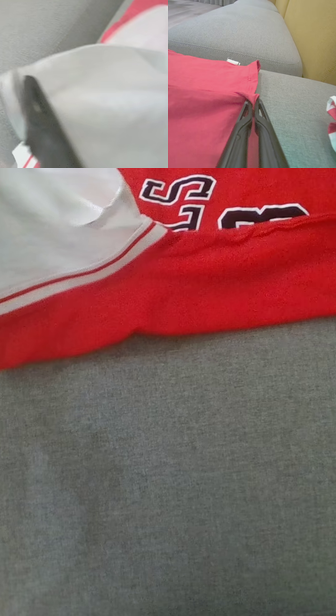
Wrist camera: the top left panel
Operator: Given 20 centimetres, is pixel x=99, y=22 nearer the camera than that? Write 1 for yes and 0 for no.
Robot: 0
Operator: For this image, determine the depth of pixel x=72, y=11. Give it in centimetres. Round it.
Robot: 49
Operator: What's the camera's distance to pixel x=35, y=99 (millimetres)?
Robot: 89
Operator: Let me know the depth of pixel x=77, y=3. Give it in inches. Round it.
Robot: 20
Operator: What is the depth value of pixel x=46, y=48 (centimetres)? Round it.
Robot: 46
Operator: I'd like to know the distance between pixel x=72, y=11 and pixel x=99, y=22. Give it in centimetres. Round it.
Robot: 6
